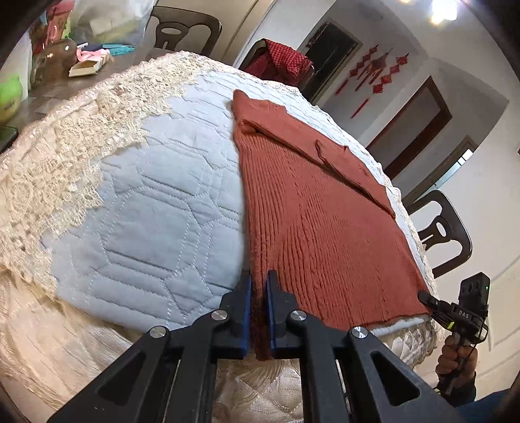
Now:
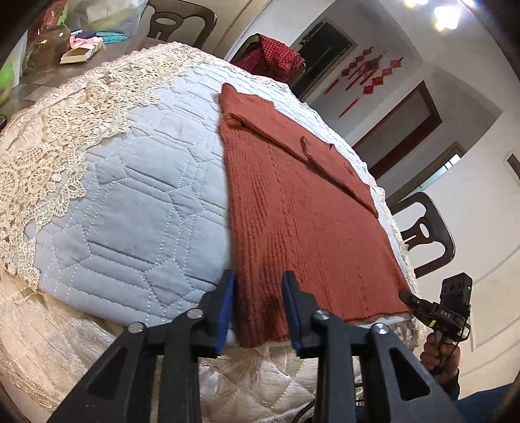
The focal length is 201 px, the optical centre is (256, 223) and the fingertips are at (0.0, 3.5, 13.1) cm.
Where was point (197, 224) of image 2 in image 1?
[215, 230]
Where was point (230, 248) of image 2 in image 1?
[248, 254]
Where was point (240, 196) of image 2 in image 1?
[256, 202]
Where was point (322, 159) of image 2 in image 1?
[337, 161]
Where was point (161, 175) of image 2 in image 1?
[177, 183]
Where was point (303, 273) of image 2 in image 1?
[321, 278]
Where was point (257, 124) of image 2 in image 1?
[271, 129]
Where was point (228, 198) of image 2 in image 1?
[245, 204]
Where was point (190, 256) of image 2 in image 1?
[209, 263]
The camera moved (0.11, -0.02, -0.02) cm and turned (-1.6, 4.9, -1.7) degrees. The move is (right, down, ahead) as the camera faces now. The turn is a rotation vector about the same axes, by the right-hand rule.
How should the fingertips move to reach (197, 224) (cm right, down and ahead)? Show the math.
Match in image 1: (215, 230)
Lens distortion: small
Without the rotation = (215, 230) rotated by (1.6, -4.9, 1.7) degrees = (197, 223)
Disparity in y = 223 - 224 = -1 px, too small to triangulate
Depth ~ 13.3 cm
Right of the camera ~ -4.1 cm
Down from the camera ~ 0.0 cm
Offset = (right, down, depth) - fingertips = (-4.1, 0.0, 13.3) - (0.0, 3.5, 13.1) = (-4.1, -3.5, 0.2) cm
Would closing now pinch that exact spot? no
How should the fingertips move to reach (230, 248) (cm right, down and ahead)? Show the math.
Match in image 1: (248, 254)
Lens distortion: small
Without the rotation = (248, 254) rotated by (1.6, -4.9, 1.7) degrees = (230, 248)
Disparity in x = 230 - 230 = 0 px, too small to triangulate
Depth ~ 13.9 cm
Right of the camera = (x - centre x) * depth / focal length = (230 - 256) * 13.9 / 201 = -1.8 cm
Down from the camera = (y - centre y) * depth / focal length = (248 - 223) * 13.9 / 201 = 1.7 cm
Offset = (right, down, depth) - fingertips = (-1.8, 1.7, 13.9) - (0.0, 3.5, 13.1) = (-1.8, -1.8, 0.8) cm
Would closing now pinch that exact spot? maybe
